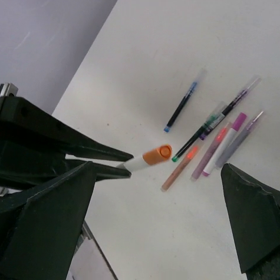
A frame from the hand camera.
[request] What's the sideways correction so the jaws line up with the blue pen at x=183, y=105? (Unit: centimetres) A rough figure will do.
[reply] 3 centimeters right
[request] distance gripper fingertips→the orange cap at x=157, y=154? (Unit: centimetres) A rough figure will do.
[reply] 3 centimeters
[request] how much further does the gripper need to advance to be level with the blue pen at x=183, y=105
(Unit: centimetres) A rough figure will do.
[reply] 26 centimeters
